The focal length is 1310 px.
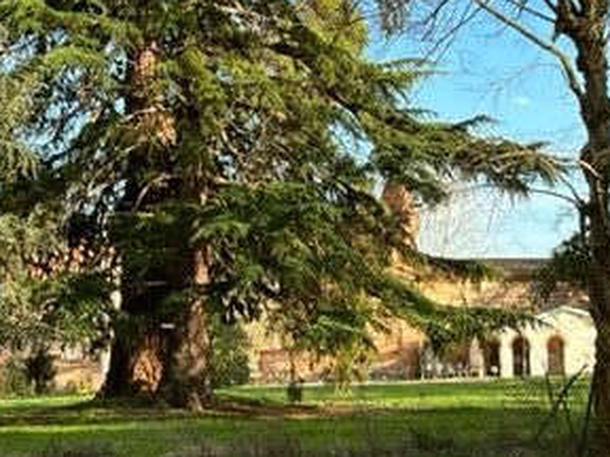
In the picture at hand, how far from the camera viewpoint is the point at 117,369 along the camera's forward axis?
26.6 meters

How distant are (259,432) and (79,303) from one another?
615cm

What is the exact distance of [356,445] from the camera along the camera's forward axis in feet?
48.9

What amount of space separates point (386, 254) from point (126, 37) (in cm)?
658

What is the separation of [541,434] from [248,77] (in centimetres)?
1209

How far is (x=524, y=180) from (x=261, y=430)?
8.41 metres

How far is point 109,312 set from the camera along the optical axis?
2341cm

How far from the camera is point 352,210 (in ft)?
81.8

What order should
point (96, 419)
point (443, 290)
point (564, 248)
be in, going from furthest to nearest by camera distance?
point (443, 290) > point (96, 419) > point (564, 248)

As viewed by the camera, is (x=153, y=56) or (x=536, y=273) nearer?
(x=536, y=273)

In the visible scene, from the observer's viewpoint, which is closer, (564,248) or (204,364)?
(564,248)

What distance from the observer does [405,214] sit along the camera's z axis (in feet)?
82.7

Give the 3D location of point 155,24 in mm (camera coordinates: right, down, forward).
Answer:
(-2640, -3615, 23206)

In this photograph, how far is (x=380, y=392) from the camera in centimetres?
3560

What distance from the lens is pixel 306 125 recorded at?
79.7ft

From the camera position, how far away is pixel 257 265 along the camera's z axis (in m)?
22.4

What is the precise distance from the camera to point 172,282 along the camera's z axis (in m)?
24.2

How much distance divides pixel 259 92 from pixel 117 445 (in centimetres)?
906

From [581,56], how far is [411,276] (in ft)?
50.2

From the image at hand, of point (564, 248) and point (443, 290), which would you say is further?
point (443, 290)

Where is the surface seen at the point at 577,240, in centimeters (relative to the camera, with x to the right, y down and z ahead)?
(253, 11, 1219)

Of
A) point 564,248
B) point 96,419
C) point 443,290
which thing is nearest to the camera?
point 564,248

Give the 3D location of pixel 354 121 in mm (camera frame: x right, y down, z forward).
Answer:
(946, -2034, 24924)
